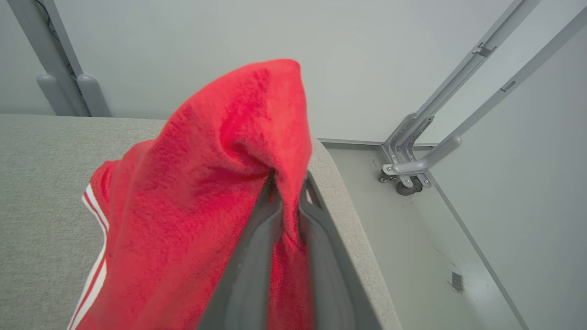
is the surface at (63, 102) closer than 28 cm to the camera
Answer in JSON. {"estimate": false}
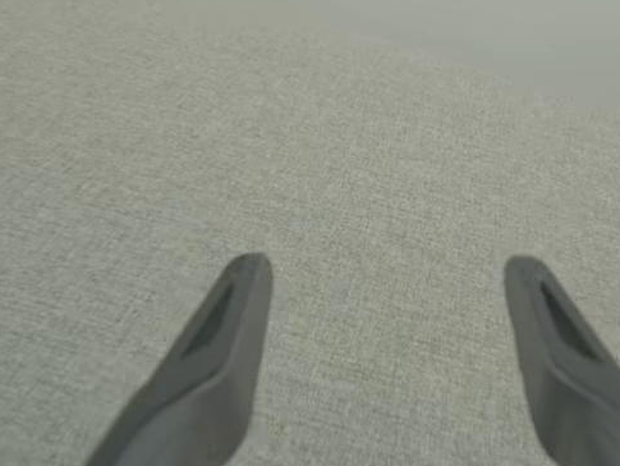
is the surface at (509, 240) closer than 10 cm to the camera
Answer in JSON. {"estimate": false}
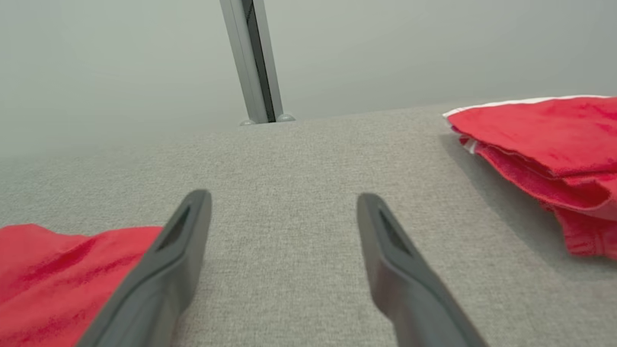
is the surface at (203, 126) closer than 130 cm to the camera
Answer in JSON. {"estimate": true}
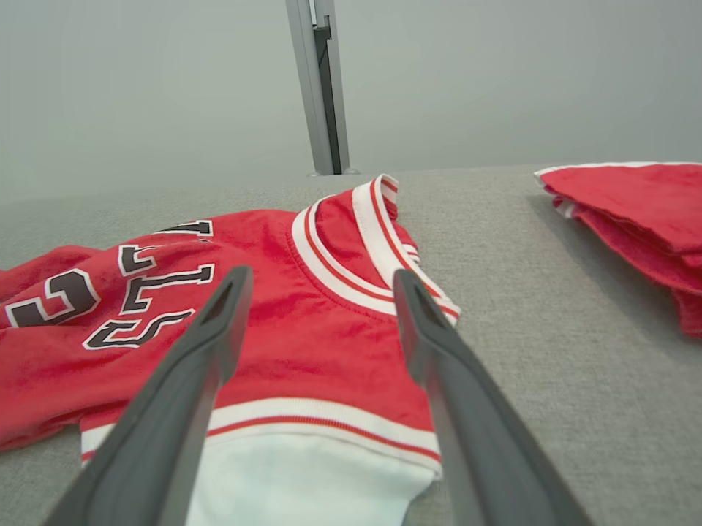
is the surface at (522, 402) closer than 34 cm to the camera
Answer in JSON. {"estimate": true}
